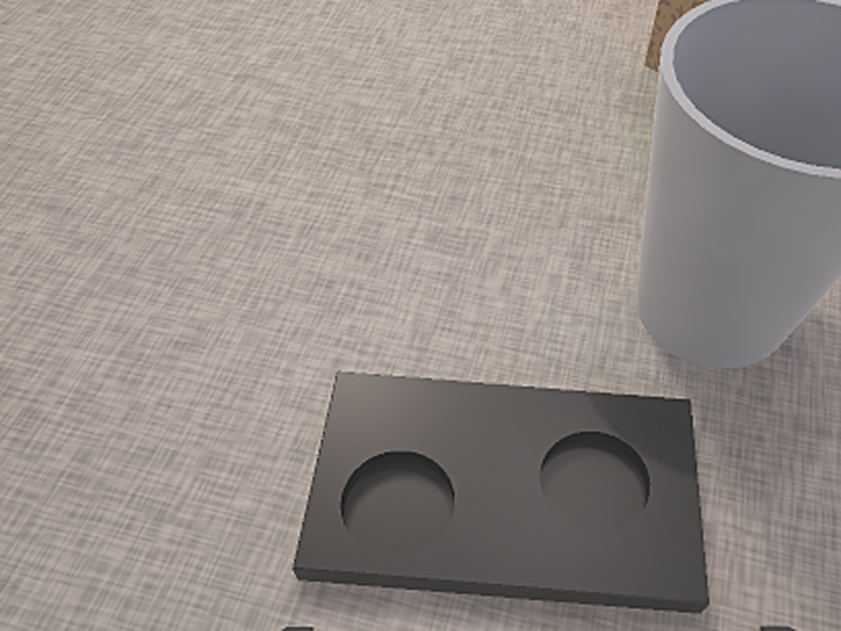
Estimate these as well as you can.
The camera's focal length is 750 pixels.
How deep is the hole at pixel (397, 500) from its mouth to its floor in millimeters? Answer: 7
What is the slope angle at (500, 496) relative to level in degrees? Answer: 0
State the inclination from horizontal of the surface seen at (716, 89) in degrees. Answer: 83
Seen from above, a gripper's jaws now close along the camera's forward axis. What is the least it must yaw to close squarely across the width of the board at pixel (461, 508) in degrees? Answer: 7
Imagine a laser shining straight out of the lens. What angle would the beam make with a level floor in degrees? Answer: 52
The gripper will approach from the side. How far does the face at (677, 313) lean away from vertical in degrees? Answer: 7
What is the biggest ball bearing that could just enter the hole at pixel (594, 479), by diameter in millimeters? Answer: 31
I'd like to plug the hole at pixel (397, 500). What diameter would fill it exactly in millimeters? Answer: 31
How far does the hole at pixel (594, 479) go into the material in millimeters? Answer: 6
